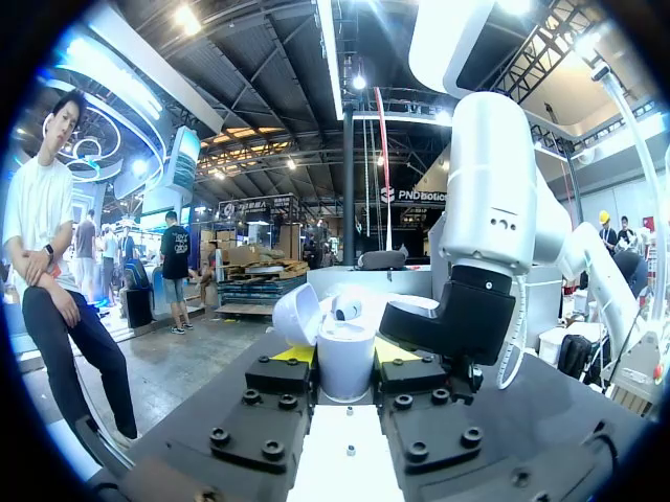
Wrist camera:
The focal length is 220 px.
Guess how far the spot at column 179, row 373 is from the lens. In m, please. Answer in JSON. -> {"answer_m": 1.16}
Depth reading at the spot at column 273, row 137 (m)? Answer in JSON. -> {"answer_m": 4.60}
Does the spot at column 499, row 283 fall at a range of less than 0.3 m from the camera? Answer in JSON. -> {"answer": true}
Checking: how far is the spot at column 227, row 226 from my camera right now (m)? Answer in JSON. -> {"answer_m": 4.98}
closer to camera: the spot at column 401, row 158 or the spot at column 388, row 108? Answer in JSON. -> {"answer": "spot at column 388, row 108"}
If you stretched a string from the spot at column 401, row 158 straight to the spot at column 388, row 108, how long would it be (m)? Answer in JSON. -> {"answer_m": 2.55}
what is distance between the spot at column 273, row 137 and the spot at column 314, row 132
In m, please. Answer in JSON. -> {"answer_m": 1.02}
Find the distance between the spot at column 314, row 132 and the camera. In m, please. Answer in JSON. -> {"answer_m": 4.53}
